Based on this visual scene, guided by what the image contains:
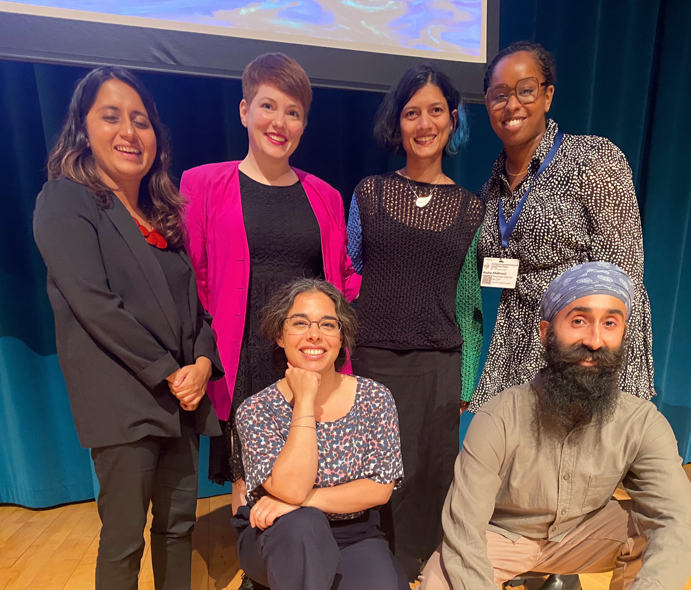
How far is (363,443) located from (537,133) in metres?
1.24

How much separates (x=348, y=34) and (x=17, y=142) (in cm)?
154

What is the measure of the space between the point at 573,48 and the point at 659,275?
146cm

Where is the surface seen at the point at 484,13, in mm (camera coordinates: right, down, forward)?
(667, -1354, 2174)

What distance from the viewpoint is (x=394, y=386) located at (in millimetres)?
1633

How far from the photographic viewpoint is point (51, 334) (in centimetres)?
218

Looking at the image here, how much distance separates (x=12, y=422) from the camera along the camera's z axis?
7.15 feet

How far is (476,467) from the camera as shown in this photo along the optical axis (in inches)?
48.0

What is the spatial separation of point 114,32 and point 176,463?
1.56m

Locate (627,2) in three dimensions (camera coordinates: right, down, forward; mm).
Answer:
(1560, -1622, 2498)

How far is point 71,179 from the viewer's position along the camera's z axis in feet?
3.96

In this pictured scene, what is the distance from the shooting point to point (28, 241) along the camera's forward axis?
2080mm

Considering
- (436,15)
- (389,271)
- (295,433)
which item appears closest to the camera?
(295,433)

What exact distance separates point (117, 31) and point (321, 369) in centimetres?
148

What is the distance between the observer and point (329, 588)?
1.08 m

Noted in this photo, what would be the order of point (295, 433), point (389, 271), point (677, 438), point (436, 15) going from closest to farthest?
point (295, 433) < point (389, 271) < point (436, 15) < point (677, 438)

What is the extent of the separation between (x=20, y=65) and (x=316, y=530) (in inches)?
87.8

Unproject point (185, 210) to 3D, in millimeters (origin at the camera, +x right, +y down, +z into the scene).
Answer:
(-530, -279, 1496)

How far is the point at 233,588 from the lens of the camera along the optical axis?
5.94 ft

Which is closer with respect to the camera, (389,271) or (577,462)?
(577,462)

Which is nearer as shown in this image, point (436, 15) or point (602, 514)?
point (602, 514)

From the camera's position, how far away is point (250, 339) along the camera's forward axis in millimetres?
1528
